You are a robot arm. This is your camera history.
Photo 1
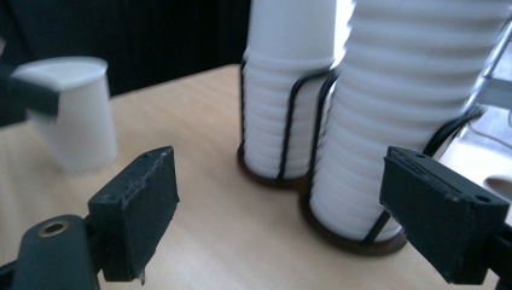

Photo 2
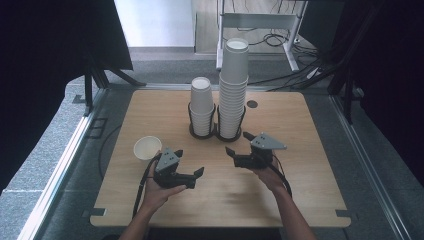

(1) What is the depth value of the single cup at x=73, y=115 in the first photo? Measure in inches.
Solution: roughly 10.0 inches
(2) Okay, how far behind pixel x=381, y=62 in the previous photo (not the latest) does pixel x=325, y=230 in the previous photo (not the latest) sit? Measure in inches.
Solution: roughly 3.0 inches
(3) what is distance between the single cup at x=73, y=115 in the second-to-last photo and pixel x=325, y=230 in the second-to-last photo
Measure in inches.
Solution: roughly 10.3 inches
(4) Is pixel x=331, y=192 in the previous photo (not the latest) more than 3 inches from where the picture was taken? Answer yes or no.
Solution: yes
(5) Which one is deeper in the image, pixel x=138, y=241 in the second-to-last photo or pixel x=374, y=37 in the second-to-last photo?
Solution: pixel x=374, y=37 in the second-to-last photo
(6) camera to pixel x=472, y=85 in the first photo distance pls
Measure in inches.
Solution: roughly 5.9 inches
